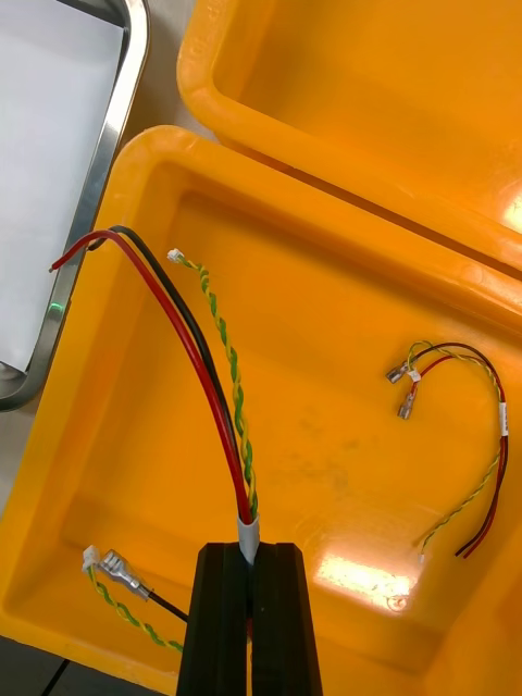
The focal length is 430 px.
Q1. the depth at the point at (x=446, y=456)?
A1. approximately 29.0cm

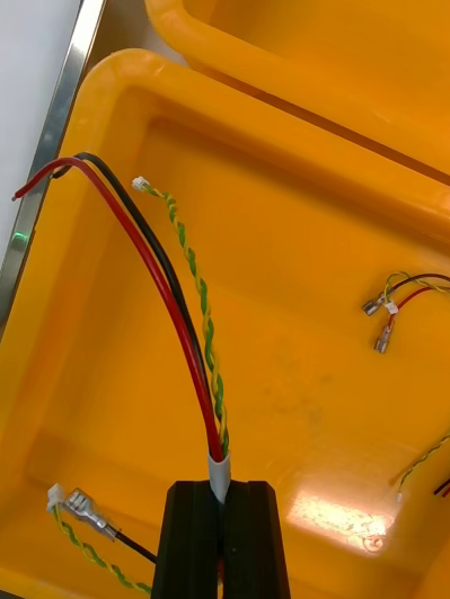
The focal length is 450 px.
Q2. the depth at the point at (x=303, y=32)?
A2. approximately 23.6cm

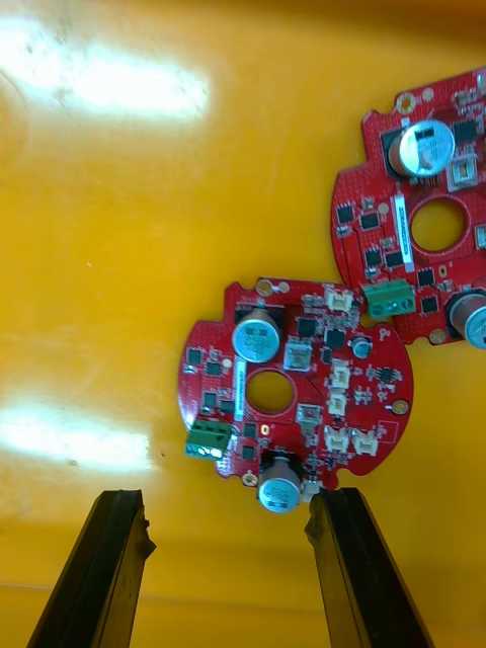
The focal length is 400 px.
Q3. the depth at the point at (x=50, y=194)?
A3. approximately 14.1cm

